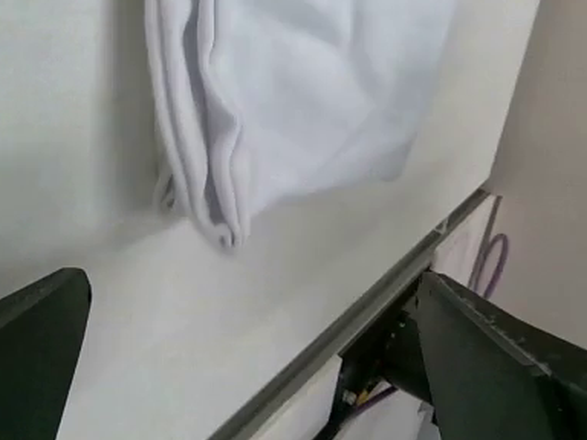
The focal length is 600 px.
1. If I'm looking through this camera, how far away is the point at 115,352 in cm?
~22.0 cm.
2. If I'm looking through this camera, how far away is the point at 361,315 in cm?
~46.9 cm.
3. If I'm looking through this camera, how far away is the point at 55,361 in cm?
~13.0 cm.
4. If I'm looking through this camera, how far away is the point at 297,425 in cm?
~41.5 cm.
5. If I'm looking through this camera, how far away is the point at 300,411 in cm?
~41.1 cm.
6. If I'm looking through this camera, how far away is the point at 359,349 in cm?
~46.4 cm.
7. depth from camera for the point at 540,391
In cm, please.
~8.2 cm.
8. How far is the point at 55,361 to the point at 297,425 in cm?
~31.1 cm.
